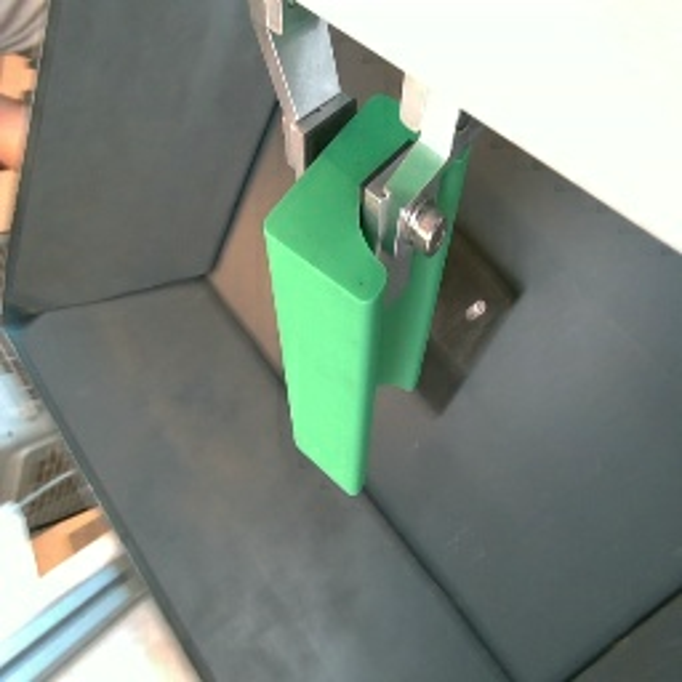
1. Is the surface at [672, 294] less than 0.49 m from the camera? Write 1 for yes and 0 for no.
1
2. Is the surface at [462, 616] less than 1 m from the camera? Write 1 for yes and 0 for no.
1
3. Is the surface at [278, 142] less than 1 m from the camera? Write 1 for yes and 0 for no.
1
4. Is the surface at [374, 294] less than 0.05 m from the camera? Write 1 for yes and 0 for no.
0
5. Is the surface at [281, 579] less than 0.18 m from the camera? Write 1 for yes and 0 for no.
0
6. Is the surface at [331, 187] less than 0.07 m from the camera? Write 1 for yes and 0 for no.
0
